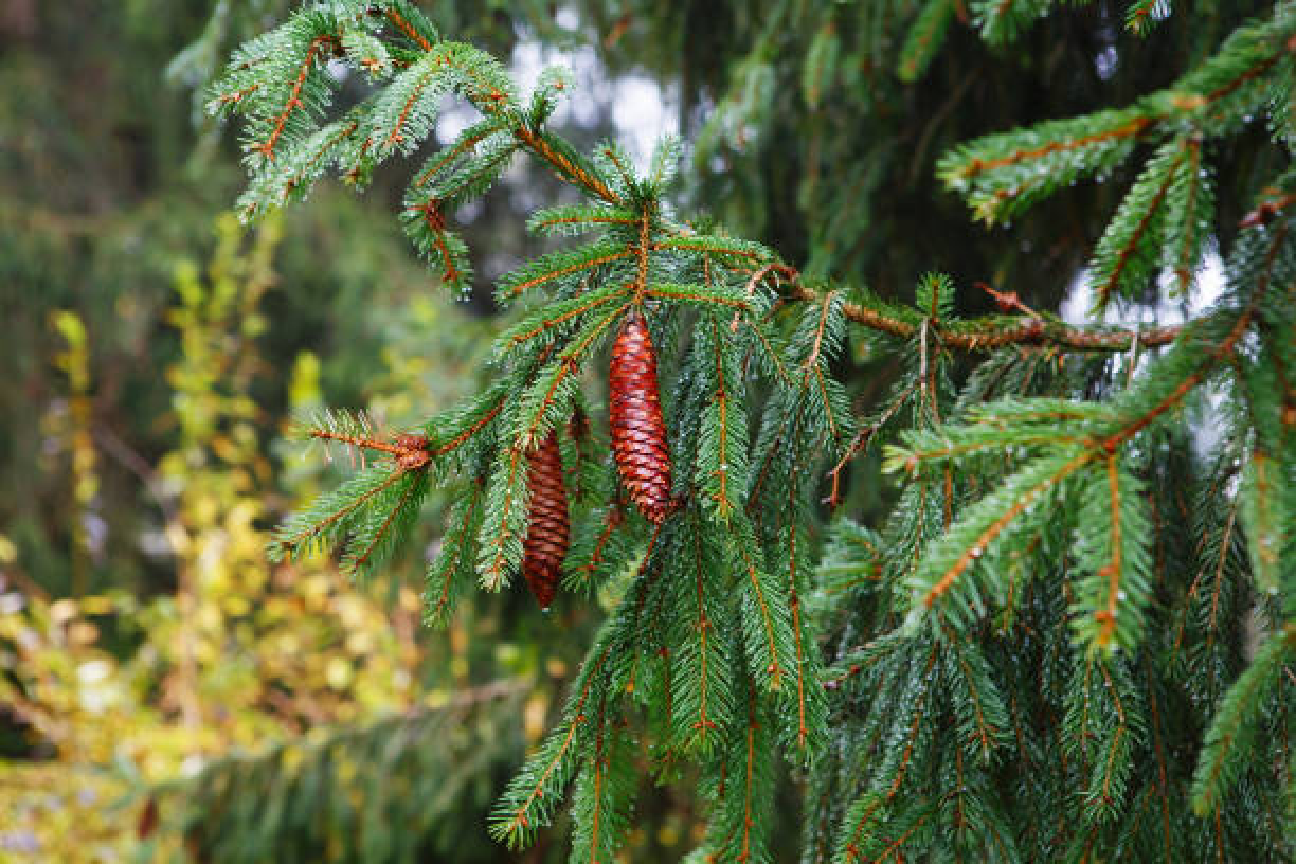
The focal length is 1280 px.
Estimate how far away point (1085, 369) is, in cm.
92.7
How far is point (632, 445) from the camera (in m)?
0.75
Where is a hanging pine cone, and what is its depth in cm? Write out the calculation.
Pixel: (638, 420)
Edge pixels: (630, 314), (651, 522)
Span in the image = sqrt((651 - 630)^2 + (522 - 314)^2) = 209 px
Real span ≈ 12.3 cm
Distance from the camera = focal length * real span / span in the image = 1280 * 12.3 / 209 = 75.3 cm
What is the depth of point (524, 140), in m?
0.80
